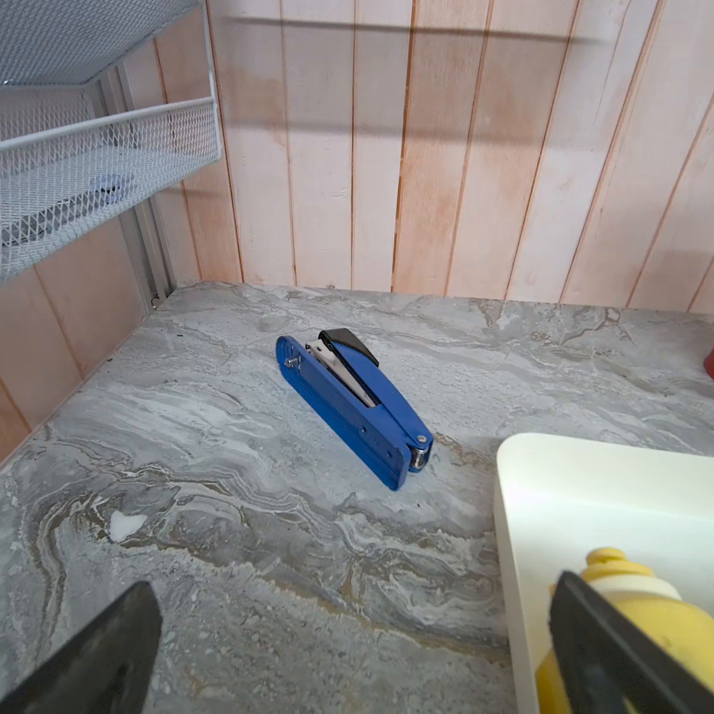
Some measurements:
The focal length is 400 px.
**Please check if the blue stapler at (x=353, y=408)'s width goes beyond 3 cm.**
yes

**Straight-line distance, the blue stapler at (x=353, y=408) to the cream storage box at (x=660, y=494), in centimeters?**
18.7 cm

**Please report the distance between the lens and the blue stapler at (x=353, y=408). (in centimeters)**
26.4 cm

